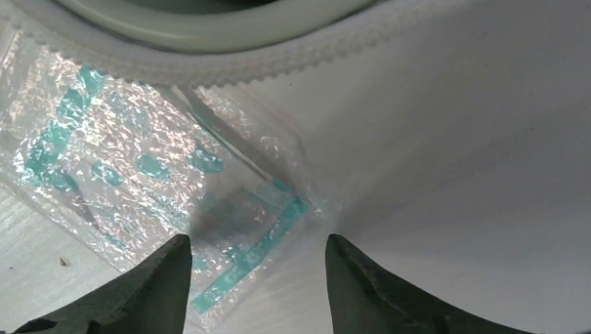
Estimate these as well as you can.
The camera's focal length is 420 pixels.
line length the surface at 481,93 to the surface at 402,254 (centimeters): 5.9
sensor-to-surface at 333,305 distance (centimeters): 12.2
depth to the surface at 327,229 (centimeters): 15.0
the surface at 248,186 camera distance (centimeters): 14.6
camera range to the surface at 51,217 (centimeters): 16.0
more distant: the surface at 402,254 or the surface at 481,93: surface at 402,254
viewer distance to the surface at 118,88 (centimeters): 13.7
